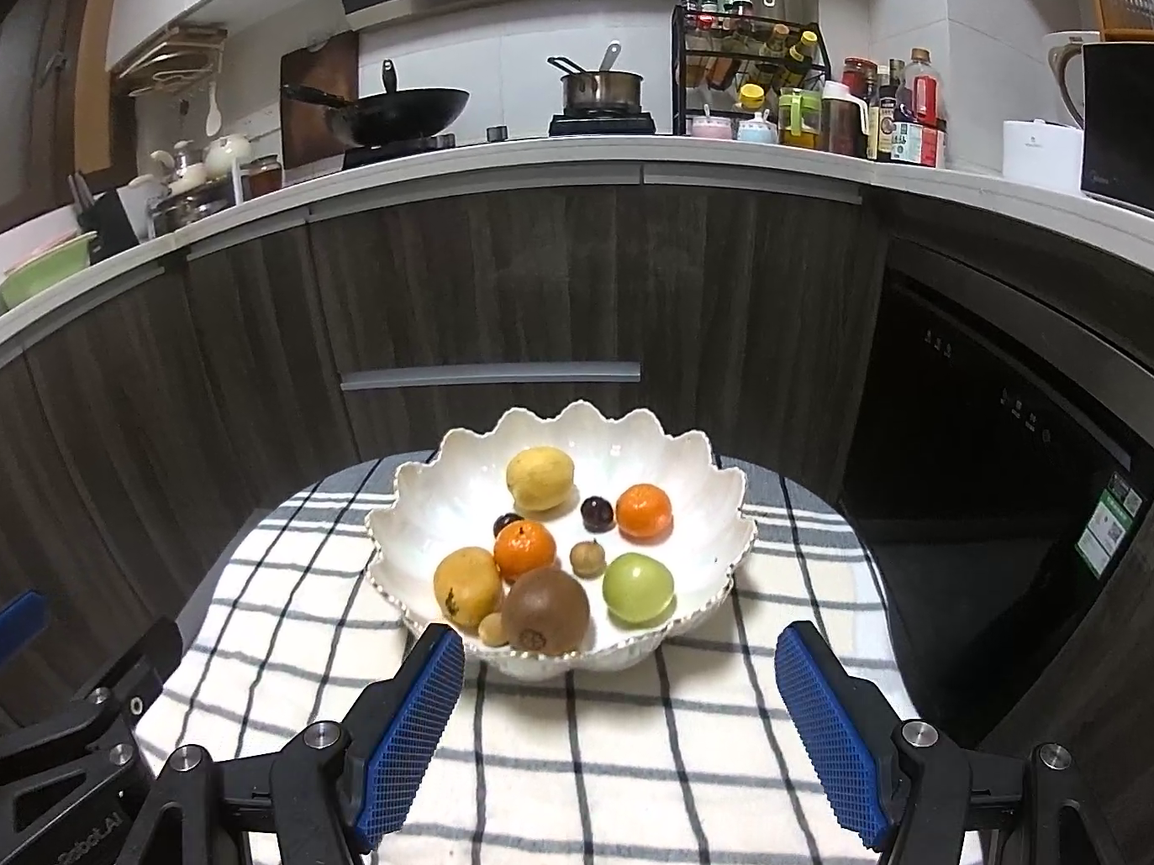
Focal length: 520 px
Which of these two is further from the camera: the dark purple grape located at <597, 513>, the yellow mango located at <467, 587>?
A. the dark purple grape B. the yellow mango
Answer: A. the dark purple grape
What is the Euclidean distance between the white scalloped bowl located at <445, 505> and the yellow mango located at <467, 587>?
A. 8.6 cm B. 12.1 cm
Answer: B. 12.1 cm
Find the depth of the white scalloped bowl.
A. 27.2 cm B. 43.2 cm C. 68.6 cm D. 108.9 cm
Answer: B. 43.2 cm
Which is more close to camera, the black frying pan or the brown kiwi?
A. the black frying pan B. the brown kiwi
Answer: B. the brown kiwi
